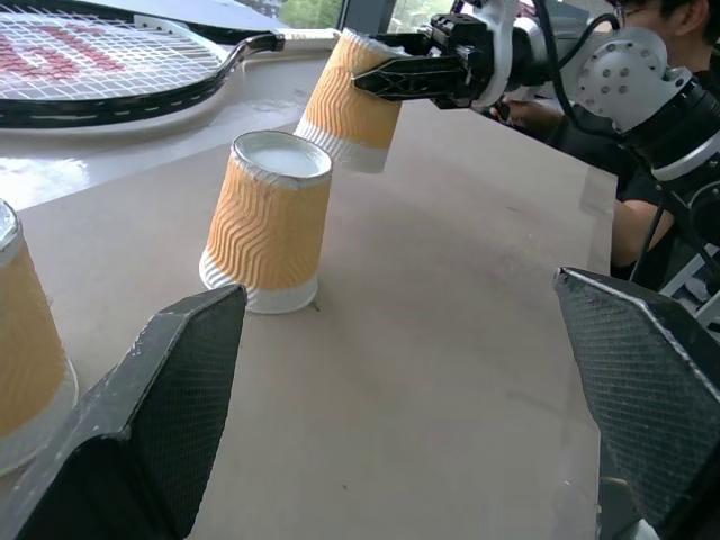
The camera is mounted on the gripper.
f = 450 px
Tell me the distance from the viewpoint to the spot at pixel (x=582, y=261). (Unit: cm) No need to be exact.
Around 41 centimeters.
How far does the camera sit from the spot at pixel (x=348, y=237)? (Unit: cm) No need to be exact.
I'd estimate 33 centimeters.
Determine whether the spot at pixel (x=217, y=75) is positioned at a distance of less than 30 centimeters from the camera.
No.
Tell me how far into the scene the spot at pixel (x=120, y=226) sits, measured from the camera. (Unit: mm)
Somewhere near 272 millimeters.
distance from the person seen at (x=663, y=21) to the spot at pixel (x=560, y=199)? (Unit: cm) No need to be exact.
roughly 61 centimeters
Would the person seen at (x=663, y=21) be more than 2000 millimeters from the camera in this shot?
No.
